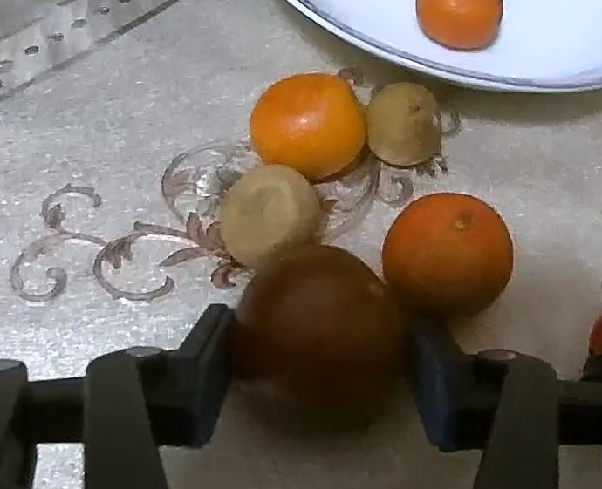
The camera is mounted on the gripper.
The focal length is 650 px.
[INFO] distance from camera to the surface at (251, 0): 23.3 centimeters
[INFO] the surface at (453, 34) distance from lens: 20.7 centimeters
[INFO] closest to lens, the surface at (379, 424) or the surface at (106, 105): The surface at (379, 424)
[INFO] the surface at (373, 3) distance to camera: 22.5 centimeters
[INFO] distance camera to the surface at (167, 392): 10.4 centimeters
